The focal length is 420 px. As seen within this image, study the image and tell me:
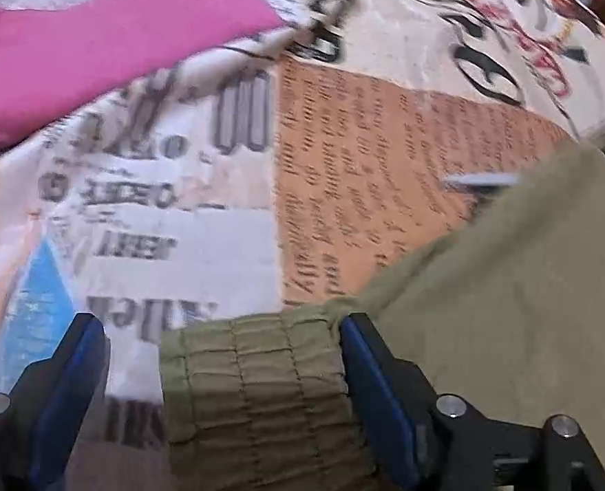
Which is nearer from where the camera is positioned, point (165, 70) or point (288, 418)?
point (288, 418)

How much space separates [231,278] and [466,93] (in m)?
0.210

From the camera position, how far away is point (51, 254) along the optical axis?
149 millimetres

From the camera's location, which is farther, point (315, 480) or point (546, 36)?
point (546, 36)

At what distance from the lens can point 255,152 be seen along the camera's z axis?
19.8 centimetres

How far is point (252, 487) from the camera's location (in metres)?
0.096

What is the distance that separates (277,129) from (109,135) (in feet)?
0.273

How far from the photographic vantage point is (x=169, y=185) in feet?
0.590

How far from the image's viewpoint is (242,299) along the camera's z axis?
0.478ft

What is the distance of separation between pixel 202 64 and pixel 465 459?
0.640 ft

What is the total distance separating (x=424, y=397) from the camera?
8.7 cm

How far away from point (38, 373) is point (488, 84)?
0.305 meters

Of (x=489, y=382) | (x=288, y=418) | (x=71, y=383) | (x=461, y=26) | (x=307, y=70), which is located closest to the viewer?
(x=71, y=383)

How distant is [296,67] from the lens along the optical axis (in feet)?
0.758

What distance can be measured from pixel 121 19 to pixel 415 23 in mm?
202

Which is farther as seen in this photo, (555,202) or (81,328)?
(555,202)

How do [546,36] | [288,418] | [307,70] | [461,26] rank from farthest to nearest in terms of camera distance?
[546,36] → [461,26] → [307,70] → [288,418]

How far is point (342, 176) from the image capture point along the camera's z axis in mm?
208

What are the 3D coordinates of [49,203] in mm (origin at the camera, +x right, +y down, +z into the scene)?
(-112, -18, 164)

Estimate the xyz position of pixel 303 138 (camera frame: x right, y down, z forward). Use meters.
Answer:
(0.001, -0.054, 0.211)

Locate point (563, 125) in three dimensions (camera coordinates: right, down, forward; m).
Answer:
(0.219, -0.090, 0.289)

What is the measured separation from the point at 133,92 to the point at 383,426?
17.1 cm

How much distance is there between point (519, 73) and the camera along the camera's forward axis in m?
0.281
